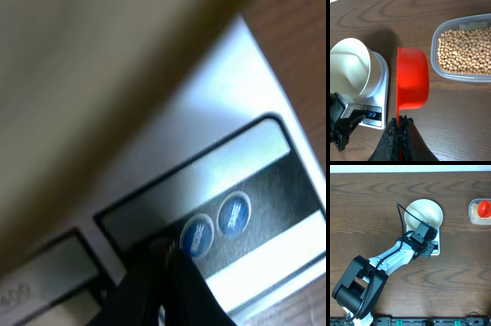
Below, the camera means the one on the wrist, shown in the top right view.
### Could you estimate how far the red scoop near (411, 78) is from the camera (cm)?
9.8 centimetres.

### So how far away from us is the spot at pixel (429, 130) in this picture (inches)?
13.9 inches.

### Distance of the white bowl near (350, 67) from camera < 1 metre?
Yes.

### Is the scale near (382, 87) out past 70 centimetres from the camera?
No.

